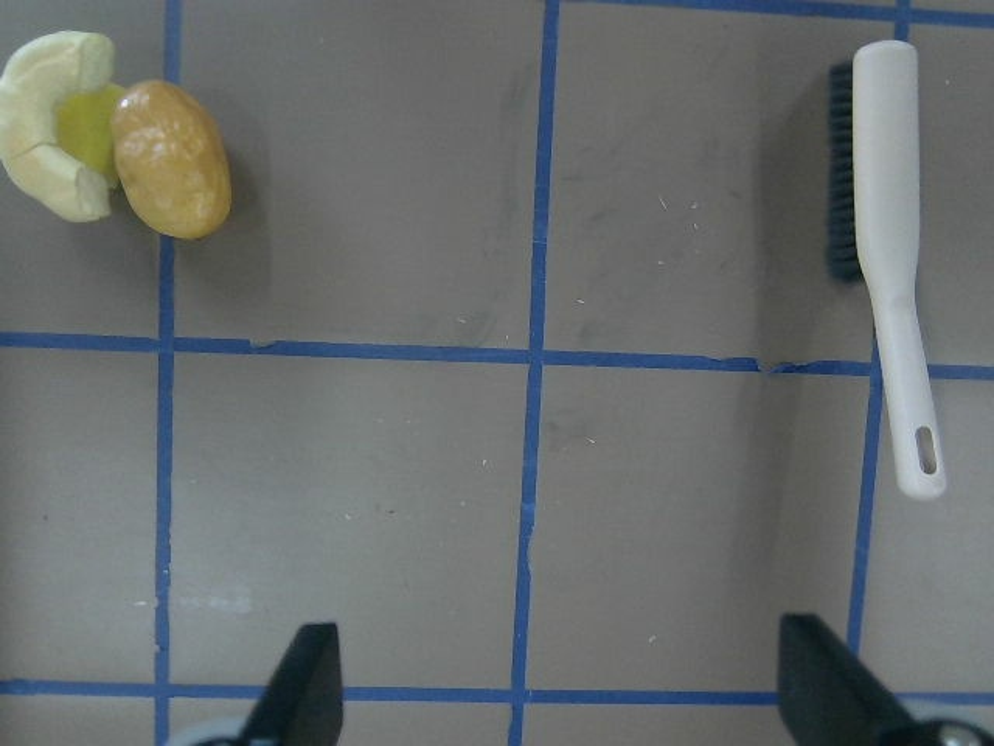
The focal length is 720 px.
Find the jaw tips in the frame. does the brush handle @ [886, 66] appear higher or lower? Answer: higher
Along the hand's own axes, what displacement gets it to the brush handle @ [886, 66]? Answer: 21.5 centimeters right, then 21.3 centimeters up, then 29.4 centimeters forward
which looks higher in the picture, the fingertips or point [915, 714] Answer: the fingertips
